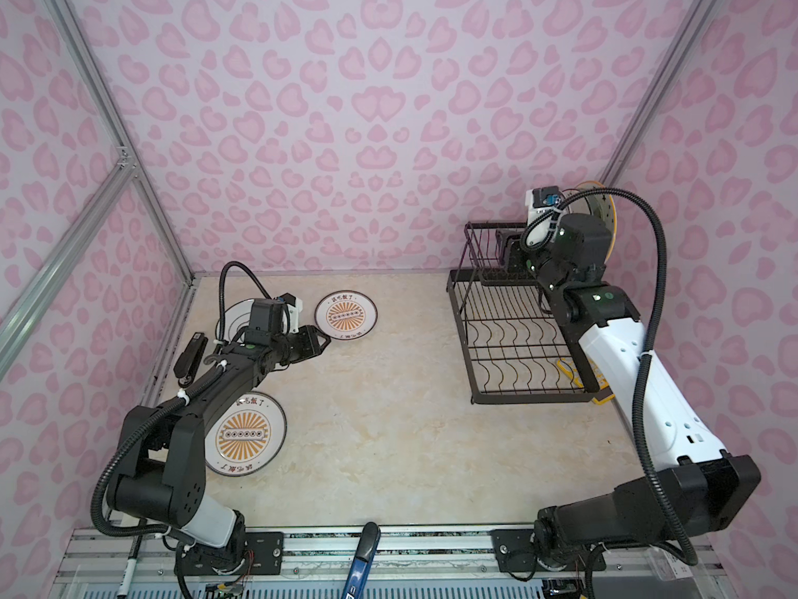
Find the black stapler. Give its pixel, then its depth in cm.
(198, 342), 104.6 cm
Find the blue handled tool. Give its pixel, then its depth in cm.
(354, 587), 68.0 cm
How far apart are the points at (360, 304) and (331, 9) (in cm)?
69.2
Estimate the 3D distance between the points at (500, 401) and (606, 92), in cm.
73.4
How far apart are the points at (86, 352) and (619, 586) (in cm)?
114.6
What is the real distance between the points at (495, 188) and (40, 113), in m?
0.98
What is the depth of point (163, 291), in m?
1.15
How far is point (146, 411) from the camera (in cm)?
47.5
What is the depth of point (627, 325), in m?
0.50
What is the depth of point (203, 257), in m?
1.23
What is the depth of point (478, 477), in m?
0.85
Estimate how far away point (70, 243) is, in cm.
74.1
